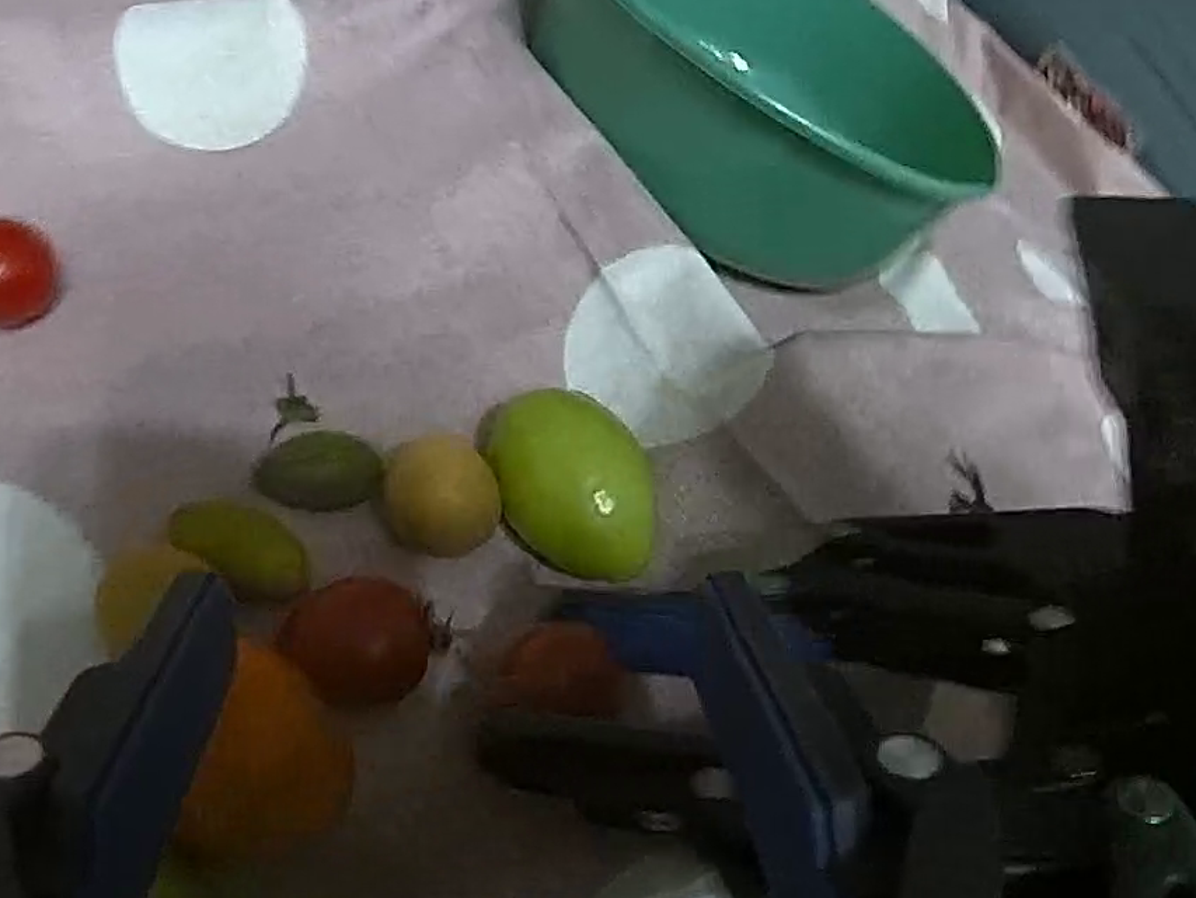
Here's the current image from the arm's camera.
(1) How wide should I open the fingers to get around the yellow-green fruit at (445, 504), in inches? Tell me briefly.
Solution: 1.1 inches or so.
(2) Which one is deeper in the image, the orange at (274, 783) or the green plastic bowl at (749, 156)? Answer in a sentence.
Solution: The green plastic bowl is further away.
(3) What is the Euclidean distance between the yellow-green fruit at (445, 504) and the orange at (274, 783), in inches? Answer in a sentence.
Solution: They're about 3.1 inches apart.
